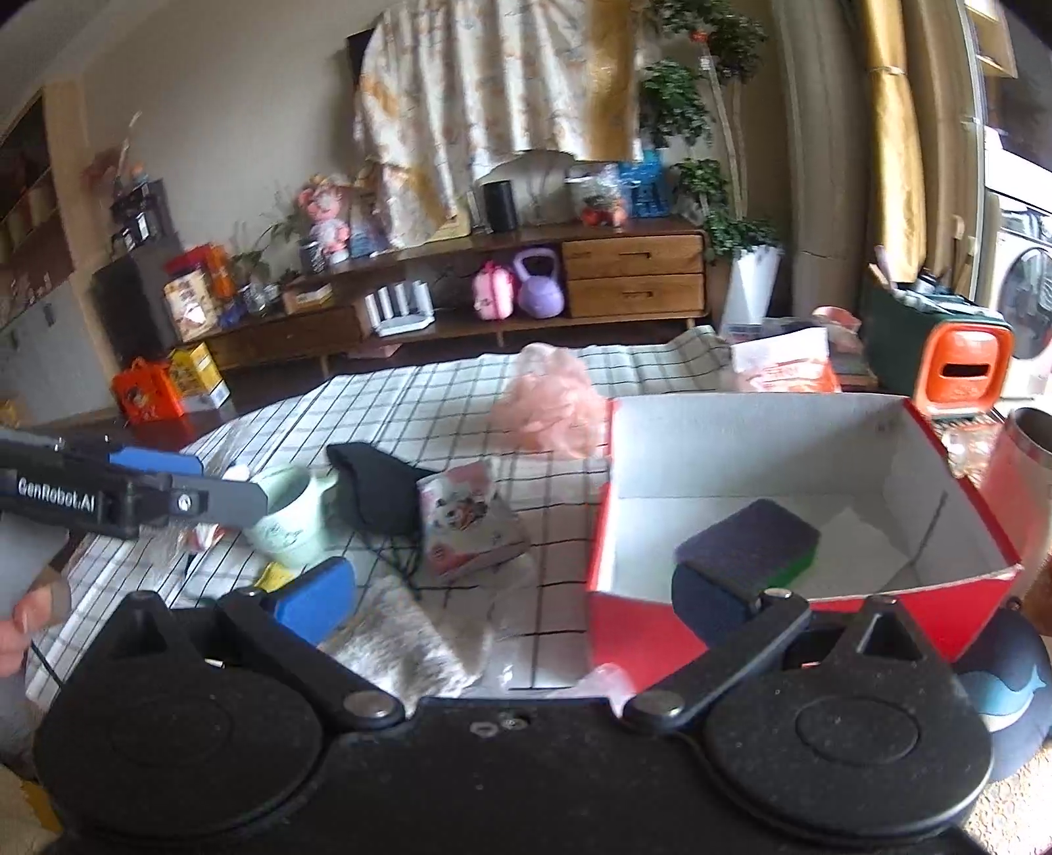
[request] Need depth of the wooden sideboard at <641, 271> from the camera.
a) 160 millimeters
b) 1626 millimeters
c) 751 millimeters
d) 347 millimeters
[reply] b
[request] How broad is the panda-print packet?
a) 22 millimeters
b) 152 millimeters
c) 41 millimeters
d) 79 millimeters
[reply] d
[request] Work out how far the box at <692, 458> is from the panda-print packet at <473, 529>.
a) 200 millimeters
b) 111 millimeters
[reply] a
[request] Need depth of the box at <692, 458> from the camera.
a) 408 millimeters
b) 578 millimeters
[reply] a
